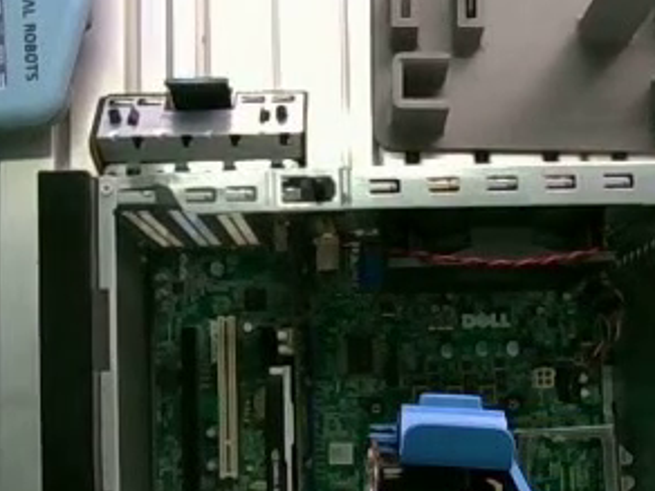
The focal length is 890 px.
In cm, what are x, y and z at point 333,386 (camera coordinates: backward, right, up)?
(-47.6, 0.3, -7.6)

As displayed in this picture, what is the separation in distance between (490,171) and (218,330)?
0.645 ft

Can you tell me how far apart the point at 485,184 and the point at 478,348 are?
0.158m

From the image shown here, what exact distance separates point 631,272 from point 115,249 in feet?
0.844

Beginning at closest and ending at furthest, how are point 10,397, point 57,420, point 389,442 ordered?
point 389,442 → point 57,420 → point 10,397

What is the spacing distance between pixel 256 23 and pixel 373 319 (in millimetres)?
184

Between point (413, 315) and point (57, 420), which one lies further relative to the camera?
point (413, 315)

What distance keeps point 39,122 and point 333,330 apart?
0.634 feet

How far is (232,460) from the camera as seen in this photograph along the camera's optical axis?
46.0 centimetres

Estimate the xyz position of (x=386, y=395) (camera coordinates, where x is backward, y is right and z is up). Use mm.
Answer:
(-474, 32, -81)

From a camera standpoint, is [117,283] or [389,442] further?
[117,283]

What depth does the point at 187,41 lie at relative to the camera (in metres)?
0.531

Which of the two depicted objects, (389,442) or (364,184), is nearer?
(389,442)

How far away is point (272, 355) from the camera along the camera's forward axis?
1.559 feet

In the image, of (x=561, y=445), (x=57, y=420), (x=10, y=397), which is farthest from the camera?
(x=10, y=397)

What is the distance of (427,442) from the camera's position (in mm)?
127

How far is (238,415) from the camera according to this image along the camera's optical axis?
0.469 m

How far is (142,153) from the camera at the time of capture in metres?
0.386

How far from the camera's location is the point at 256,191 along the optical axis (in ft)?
1.107

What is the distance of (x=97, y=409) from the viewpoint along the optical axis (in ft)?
1.072

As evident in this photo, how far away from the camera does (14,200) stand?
1.700 ft

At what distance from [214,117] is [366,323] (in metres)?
0.150

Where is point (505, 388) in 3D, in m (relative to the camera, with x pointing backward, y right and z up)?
(-0.471, 0.097, -0.078)
